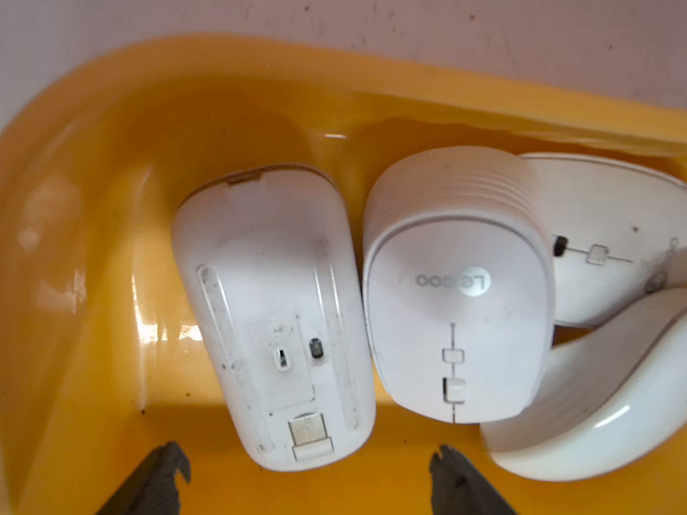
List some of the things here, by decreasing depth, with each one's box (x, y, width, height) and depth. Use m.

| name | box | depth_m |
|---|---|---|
| white computer mouse | [363, 147, 191, 276] | 0.122 |
| white computer mouse | [172, 166, 203, 305] | 0.117 |

